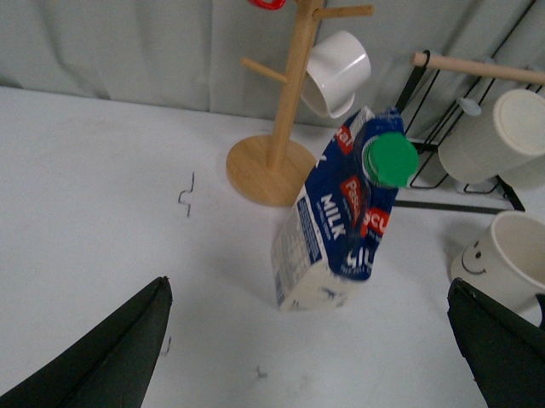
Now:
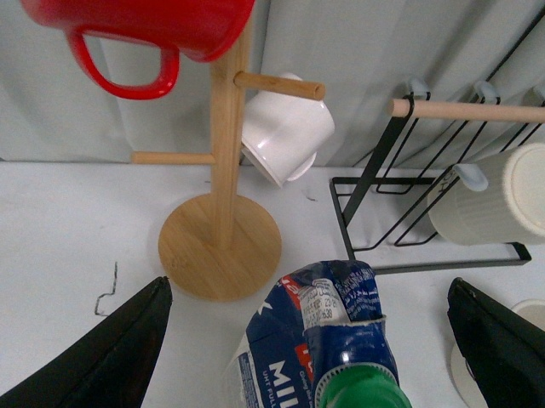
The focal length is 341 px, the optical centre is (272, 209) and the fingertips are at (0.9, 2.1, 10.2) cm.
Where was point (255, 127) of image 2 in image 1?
[317, 62]
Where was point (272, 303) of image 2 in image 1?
[327, 155]
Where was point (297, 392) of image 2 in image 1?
[340, 211]
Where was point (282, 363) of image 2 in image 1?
[330, 195]
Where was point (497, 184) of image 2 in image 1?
[489, 115]
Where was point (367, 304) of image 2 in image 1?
[391, 119]
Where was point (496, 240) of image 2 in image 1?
[488, 168]
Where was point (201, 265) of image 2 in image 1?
[258, 179]
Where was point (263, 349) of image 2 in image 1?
[317, 190]
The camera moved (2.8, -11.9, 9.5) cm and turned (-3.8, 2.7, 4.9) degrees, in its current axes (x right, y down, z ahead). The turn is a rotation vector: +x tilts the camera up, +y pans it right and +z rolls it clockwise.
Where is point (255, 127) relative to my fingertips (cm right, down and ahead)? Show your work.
Same point in image 1: (317, 62)
Lens distortion: small
Without the rotation = (317, 62) rotated by (3.8, -2.7, -4.9) degrees = (288, 32)
Parallax in y = 32 - 127 = -95 px
Pixels from centre = 32 - 209 = -177 px
Depth = (focal length * move down - pixels from centre * move ahead) / parallax = (341 * (-11.9) - (-177) * 9.5) / (-95) = (-4057.9 - (-1681.5)) / (-95) = -2376.4 / (-95) = 25.0 cm
Right of the camera = (x - centre x) * depth / focal length = (255 - 272) * 25.0 / 341 = -1.2 cm
Down from the camera = (y - centre y) * depth / focal length = (127 - 209) * 25.0 / 341 = -6.0 cm
From the fingertips = (right, down, depth) - fingertips = (-1.2, -6.0, 25.0) - (0.9, 2.1, 10.2) = (-2.1, -8.1, 14.8) cm
Would closing now pinch that exact spot? no
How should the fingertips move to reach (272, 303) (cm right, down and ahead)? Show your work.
Same point in image 1: (327, 155)
Lens distortion: small
Without the rotation = (327, 155) rotated by (3.8, -2.7, -4.9) degrees = (305, 128)
Parallax in y = 128 - 303 = -175 px
Pixels from centre = 128 - 209 = -81 px
Depth = (focal length * move down - pixels from centre * move ahead) / parallax = (341 * (-11.9) - (-81) * 9.5) / (-175) = (-4057.9 - (-769.5)) / (-175) = -3288.4 / (-175) = 18.8 cm
Right of the camera = (x - centre x) * depth / focal length = (272 - 272) * 18.8 / 341 = 0.0 cm
Down from the camera = (y - centre y) * depth / focal length = (303 - 209) * 18.8 / 341 = 5.2 cm
From the fingertips = (right, down, depth) - fingertips = (0.0, 5.2, 18.8) - (0.9, 2.1, 10.2) = (-0.9, 3.1, 8.6) cm
Would closing now pinch that exact spot? no
